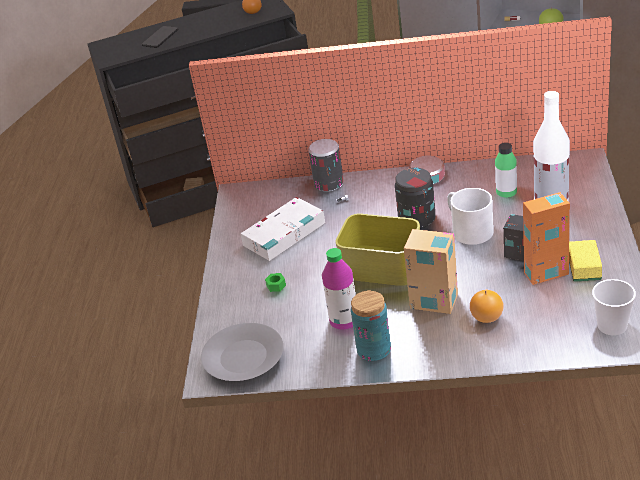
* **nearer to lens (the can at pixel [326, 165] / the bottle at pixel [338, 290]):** the bottle
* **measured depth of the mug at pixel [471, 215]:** 7.6 feet
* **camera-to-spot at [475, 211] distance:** 7.5 feet
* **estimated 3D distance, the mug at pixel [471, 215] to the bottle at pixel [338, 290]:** 1.2 feet
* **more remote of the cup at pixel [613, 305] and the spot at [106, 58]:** the spot at [106, 58]
